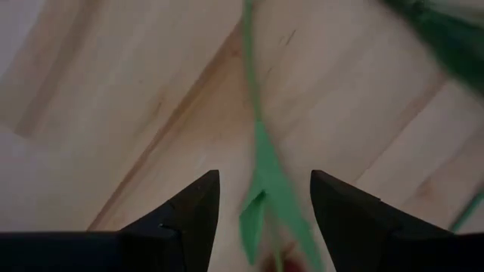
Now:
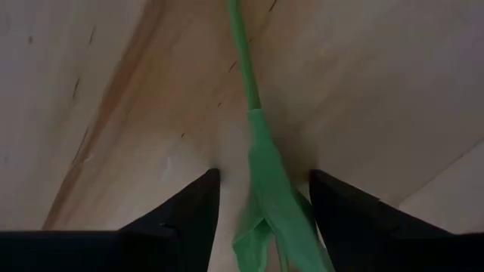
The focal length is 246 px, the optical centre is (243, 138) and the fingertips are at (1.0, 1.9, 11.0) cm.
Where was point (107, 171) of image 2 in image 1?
[161, 162]
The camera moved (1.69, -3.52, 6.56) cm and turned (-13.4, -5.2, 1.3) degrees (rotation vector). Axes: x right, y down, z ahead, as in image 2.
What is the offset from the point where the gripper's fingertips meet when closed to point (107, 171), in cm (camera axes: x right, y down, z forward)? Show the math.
Match in image 1: (161, 162)
Lens distortion: small
Corrected for the turn = (161, 162) rotated by (13.4, 5.2, -1.3) degrees = (185, 106)
Parallax in x = 185 - 107 = 78 px
Pixels from centre = 185 - 243 = -58 px
Depth = (focal length · move right - pixels from centre · move ahead) / parallax = (246 · 1.69 - (-58) · 6.56) / 78 = (415.74 - (-380.48)) / 78 = 796.22 / 78 = 10.2 cm
Right of the camera = (x - centre x) · depth / focal length = (107 - 243) · 10.2 / 246 = -5.6 cm
Down from the camera = (y - centre y) · depth / focal length = (171 - 138) · 10.2 / 246 = 1.4 cm
Offset = (right, down, depth) - fingertips = (-5.6, 1.4, 10.2) - (1.0, 1.9, 11.0) = (-6.6, -0.5, -0.8) cm
Is that point where the fingertips would close? no
